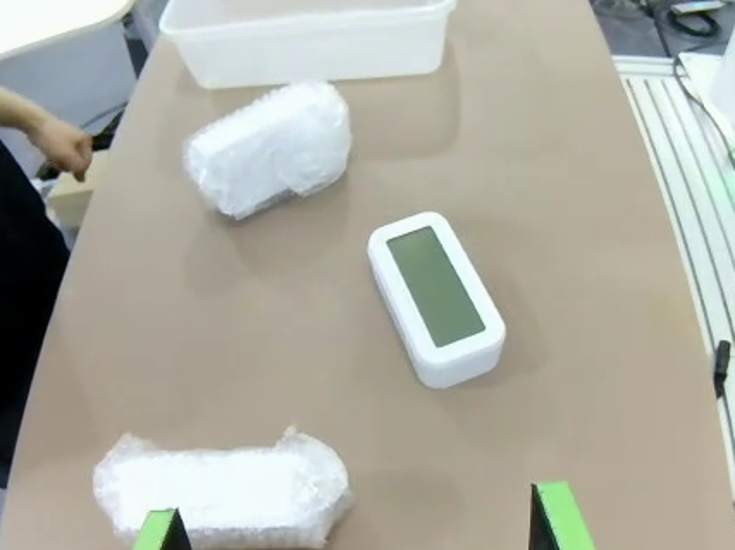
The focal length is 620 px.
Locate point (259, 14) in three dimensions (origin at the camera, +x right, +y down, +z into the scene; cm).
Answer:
(-14.5, -36.0, 80.2)

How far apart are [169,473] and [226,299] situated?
0.660 feet

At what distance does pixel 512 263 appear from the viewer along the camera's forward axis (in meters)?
0.539

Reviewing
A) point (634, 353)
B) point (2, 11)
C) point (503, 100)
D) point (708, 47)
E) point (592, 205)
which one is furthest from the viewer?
point (708, 47)

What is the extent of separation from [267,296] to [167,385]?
0.383 feet

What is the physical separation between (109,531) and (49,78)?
248.9 cm

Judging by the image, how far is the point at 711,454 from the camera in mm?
421

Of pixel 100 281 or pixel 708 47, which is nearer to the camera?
pixel 100 281

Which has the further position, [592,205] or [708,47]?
[708,47]

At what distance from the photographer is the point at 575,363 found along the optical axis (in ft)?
1.568

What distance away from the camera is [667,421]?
441 millimetres

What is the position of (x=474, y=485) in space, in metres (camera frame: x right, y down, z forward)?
(0.078, 0.152, 0.432)

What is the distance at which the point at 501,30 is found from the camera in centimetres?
73.7

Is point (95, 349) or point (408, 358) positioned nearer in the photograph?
point (408, 358)

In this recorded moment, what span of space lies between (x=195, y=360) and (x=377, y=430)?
17.0 cm

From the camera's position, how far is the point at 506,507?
1.374 ft

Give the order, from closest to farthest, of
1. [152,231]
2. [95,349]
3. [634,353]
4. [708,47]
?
1. [634,353]
2. [95,349]
3. [152,231]
4. [708,47]

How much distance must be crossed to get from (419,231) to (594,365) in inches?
7.04

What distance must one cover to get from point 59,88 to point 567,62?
2270 mm

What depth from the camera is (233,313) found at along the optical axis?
1.765 ft

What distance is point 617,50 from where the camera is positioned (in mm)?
2044

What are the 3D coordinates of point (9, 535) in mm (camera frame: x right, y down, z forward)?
(-305, 215, 437)

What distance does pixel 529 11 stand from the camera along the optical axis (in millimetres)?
759
